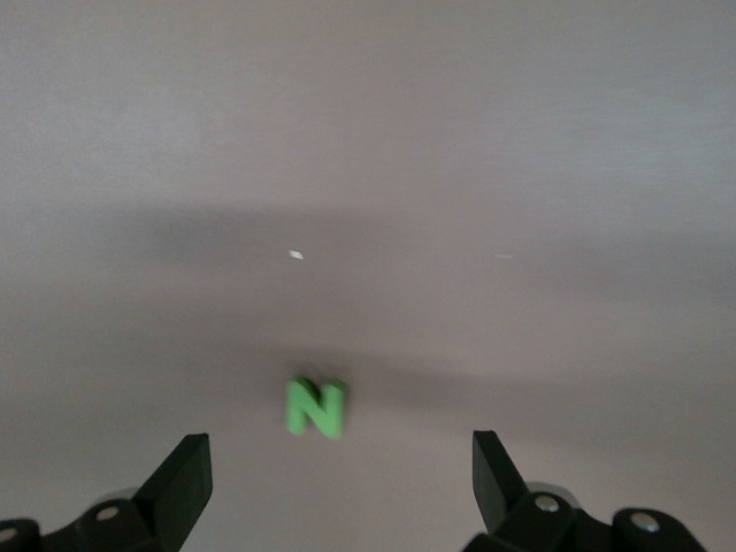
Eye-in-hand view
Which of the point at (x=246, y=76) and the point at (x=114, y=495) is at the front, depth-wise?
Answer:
the point at (x=246, y=76)
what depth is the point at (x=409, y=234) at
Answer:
approx. 234 millimeters
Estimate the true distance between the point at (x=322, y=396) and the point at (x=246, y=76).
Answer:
approx. 177 millimeters
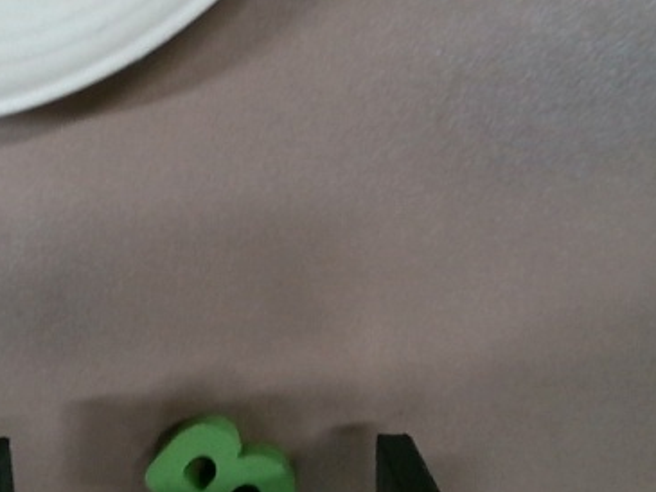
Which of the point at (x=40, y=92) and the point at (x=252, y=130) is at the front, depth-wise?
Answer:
the point at (x=40, y=92)
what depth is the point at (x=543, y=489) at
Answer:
approx. 169 millimeters
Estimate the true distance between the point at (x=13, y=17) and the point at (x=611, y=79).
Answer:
approx. 134 millimeters
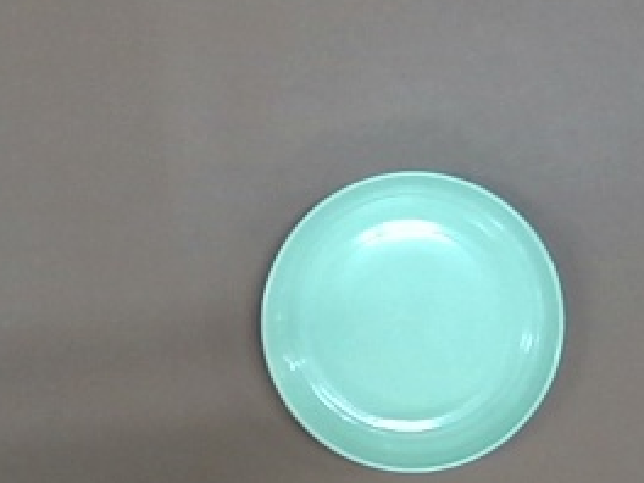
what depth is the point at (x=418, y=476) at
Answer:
approx. 646 millimeters
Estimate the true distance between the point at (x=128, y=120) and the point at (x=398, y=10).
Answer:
approx. 197 millimeters
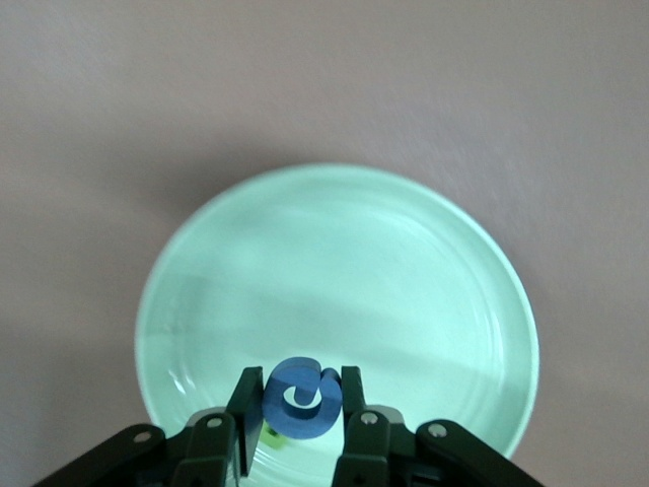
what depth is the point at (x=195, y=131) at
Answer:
approx. 203 millimeters
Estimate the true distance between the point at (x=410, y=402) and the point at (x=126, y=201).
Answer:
approx. 189 millimeters
